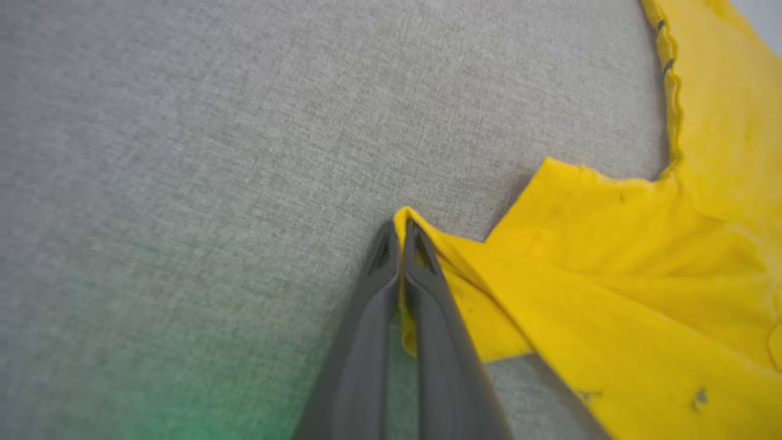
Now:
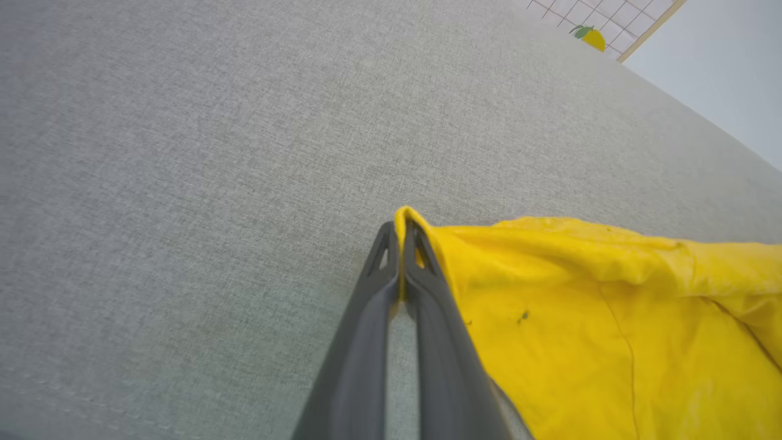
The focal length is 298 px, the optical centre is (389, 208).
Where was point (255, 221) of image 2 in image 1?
[282, 284]
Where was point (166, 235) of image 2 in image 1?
[137, 317]
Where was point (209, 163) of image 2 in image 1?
[201, 183]
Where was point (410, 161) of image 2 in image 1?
[515, 166]
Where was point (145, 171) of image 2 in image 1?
[95, 202]
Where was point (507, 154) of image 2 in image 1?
[643, 149]
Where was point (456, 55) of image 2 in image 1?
out of view
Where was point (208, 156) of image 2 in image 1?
[197, 171]
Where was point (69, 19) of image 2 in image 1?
out of view
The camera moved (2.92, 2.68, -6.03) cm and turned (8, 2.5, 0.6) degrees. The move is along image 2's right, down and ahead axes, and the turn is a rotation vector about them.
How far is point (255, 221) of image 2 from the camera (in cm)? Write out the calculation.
In image 1: (282, 284)
Lens distortion: small
Corrected for the turn = (282, 284) rotated by (-8, -2.5, -0.6) degrees = (263, 333)
Shift in y = 333 - 221 = 112 px
Pixels from centre = 333 - 208 = 125 px
Depth = (focal length * move down - pixels from centre * move ahead) / shift = (298 * 2.68 - 125 * (-6.03)) / 112 = (798.64 - (-753.75)) / 112 = 1552.39 / 112 = 13.9 cm
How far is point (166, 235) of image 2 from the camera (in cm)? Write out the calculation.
In image 1: (137, 317)
Lens distortion: too large to triangulate
Depth ≈ 12.6 cm
